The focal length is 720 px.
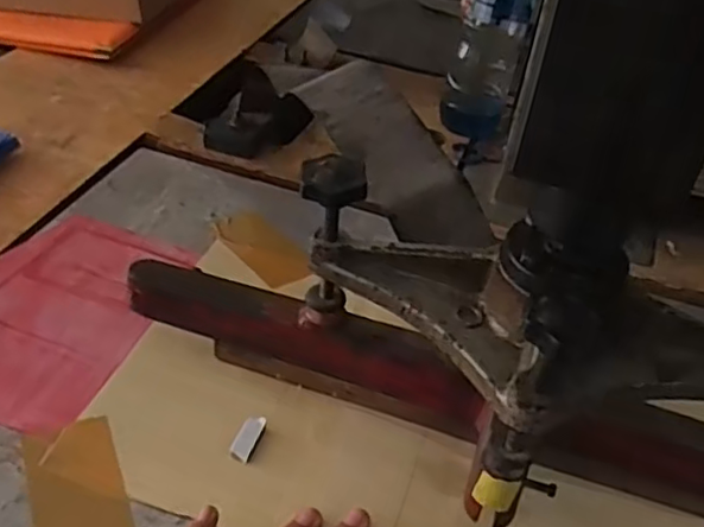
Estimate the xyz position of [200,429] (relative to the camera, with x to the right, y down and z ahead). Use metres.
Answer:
(-0.090, 0.098, 0.430)

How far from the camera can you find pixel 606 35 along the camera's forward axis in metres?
0.26

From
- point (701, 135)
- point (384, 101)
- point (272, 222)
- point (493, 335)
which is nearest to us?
point (701, 135)

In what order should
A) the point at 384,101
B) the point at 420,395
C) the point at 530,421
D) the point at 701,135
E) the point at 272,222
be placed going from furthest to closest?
the point at 272,222, the point at 384,101, the point at 420,395, the point at 530,421, the point at 701,135

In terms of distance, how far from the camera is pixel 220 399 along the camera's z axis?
449mm

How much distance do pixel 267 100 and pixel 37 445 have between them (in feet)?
1.36

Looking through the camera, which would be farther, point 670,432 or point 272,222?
point 272,222

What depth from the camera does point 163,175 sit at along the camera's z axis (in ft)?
2.10

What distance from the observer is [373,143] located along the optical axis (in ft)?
1.51

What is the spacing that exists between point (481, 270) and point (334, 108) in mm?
180

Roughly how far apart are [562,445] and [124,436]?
0.827 ft

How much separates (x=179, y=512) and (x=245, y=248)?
23.8 centimetres

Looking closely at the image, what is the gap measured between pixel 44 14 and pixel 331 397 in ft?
2.02

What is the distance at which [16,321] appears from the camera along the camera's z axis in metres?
0.49

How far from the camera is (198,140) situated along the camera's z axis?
0.70 metres

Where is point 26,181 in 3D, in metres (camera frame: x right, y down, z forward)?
(-0.273, -0.069, 0.610)

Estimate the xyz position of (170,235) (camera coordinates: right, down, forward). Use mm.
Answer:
(-147, -23, 588)

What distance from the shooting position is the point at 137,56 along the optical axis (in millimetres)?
814

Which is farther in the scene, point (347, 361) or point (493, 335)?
point (347, 361)

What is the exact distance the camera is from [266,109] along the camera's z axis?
710 millimetres

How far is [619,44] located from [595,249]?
0.312ft

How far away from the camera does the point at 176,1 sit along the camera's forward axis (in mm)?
929

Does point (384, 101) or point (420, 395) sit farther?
point (384, 101)
